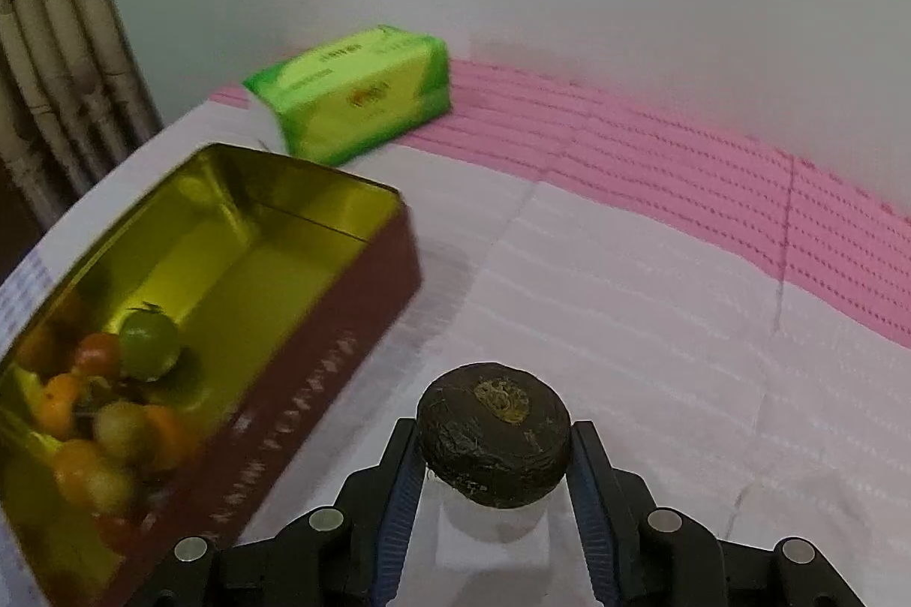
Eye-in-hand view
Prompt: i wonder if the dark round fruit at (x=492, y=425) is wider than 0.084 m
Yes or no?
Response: no

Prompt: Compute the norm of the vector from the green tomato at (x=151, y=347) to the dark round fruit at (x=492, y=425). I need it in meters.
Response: 0.183 m

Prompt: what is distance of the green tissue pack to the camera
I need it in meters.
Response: 0.268 m

